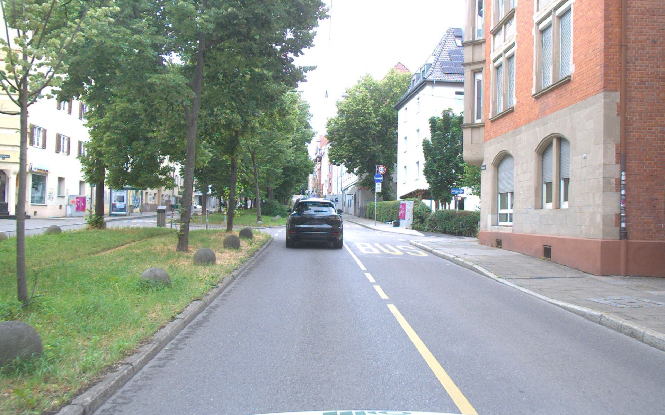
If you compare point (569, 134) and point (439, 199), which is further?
point (439, 199)

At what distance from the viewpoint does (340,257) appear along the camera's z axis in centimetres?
1602

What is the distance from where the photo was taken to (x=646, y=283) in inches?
463

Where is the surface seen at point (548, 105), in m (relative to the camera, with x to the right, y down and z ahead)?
(6.11, -2.73, 16.19)

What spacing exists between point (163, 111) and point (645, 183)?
12.9 metres

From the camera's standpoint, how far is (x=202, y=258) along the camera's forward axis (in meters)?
12.1

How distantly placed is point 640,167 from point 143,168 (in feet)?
47.7

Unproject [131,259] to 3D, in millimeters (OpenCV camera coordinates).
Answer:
(-4449, 1141, 12066)

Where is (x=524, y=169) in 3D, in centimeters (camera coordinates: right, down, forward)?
(599, -105, 1797)

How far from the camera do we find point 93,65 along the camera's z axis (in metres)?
11.7

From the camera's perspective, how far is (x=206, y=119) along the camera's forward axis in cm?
2019

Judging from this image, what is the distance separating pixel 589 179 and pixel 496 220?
7.33 metres

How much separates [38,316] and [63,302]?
906 millimetres

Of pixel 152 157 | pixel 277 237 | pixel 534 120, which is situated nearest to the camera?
pixel 534 120

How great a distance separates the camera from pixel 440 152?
36542 mm

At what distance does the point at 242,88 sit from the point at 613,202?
412 inches

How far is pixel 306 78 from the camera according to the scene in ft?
53.8

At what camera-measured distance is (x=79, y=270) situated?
9.76m

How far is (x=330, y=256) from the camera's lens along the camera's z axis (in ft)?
53.6

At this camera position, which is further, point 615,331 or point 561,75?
point 561,75

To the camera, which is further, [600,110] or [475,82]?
[475,82]

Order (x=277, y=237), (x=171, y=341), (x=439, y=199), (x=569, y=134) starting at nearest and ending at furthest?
(x=171, y=341), (x=569, y=134), (x=277, y=237), (x=439, y=199)

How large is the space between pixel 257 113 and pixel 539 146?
31.2ft
